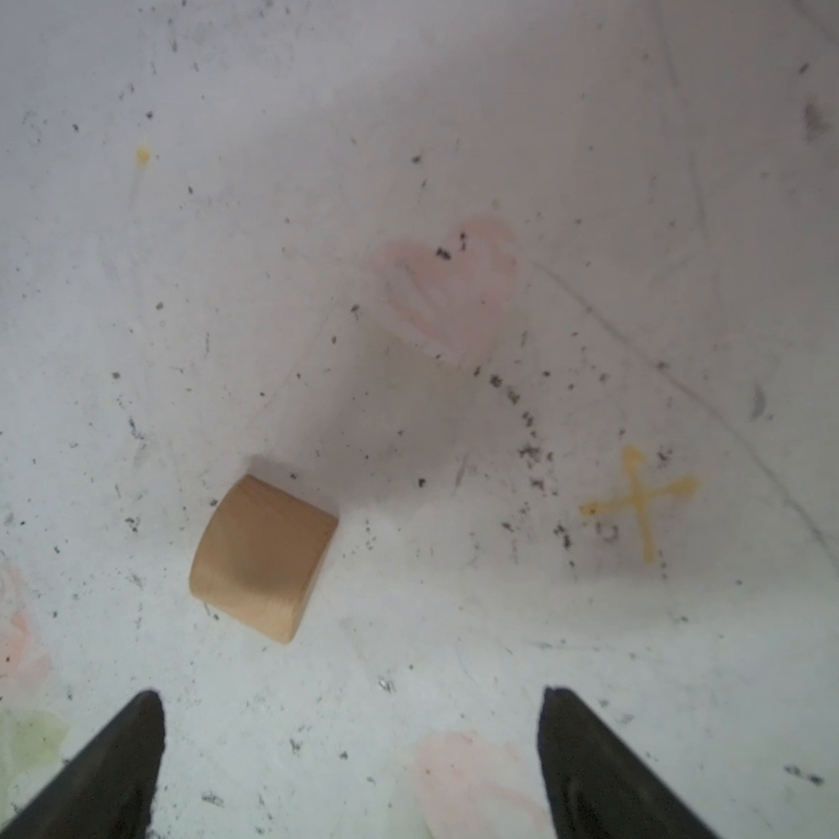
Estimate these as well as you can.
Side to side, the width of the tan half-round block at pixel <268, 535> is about 0.029 meters.
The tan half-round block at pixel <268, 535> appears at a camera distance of 0.120 meters.
